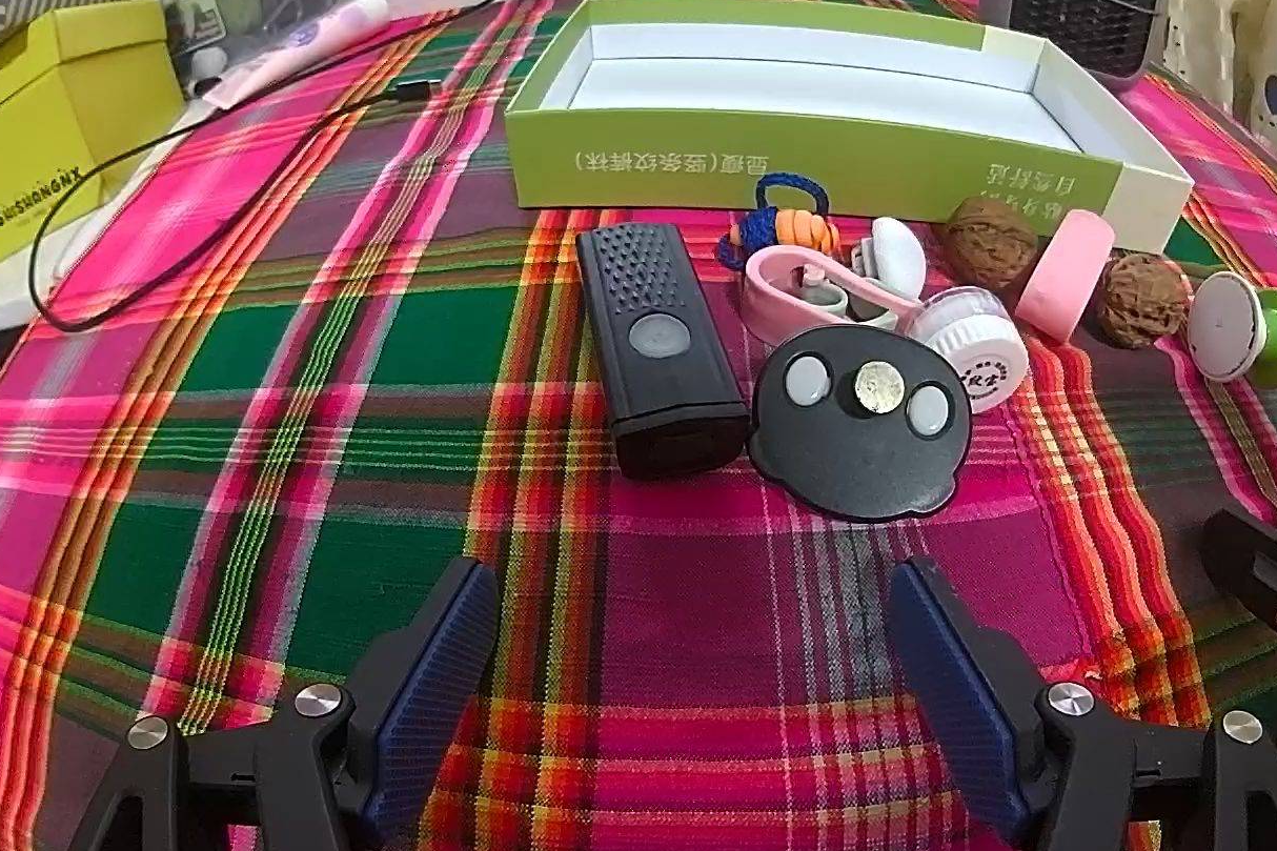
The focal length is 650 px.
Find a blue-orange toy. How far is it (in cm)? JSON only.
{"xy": [766, 227], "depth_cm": 16.6}
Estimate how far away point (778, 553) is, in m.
0.12
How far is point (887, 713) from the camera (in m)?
0.10
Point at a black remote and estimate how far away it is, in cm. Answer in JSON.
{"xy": [678, 412], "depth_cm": 12.1}
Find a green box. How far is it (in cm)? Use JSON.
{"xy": [883, 104], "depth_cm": 26.1}
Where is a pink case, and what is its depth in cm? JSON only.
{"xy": [1058, 295], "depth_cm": 15.2}
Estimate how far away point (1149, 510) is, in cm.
12.7
